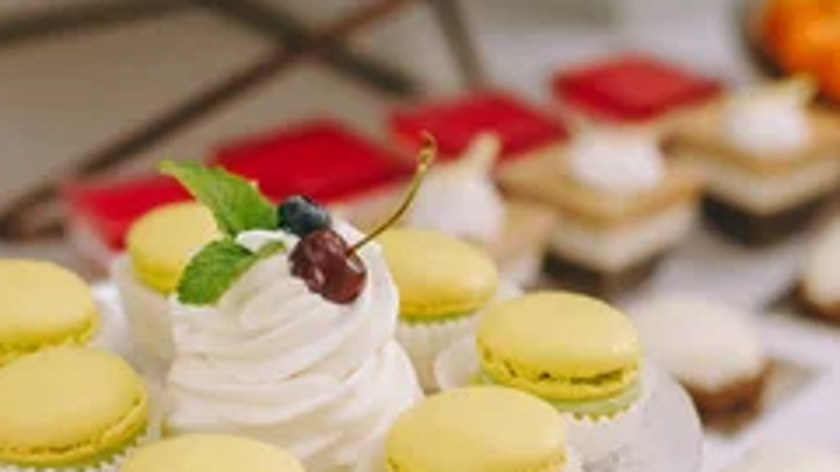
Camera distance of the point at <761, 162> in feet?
~4.4 ft
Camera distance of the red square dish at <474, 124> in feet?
~4.4 ft
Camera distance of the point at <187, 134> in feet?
~4.7 ft
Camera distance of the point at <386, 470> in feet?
~3.2 ft
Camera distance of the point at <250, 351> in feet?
~3.2 ft
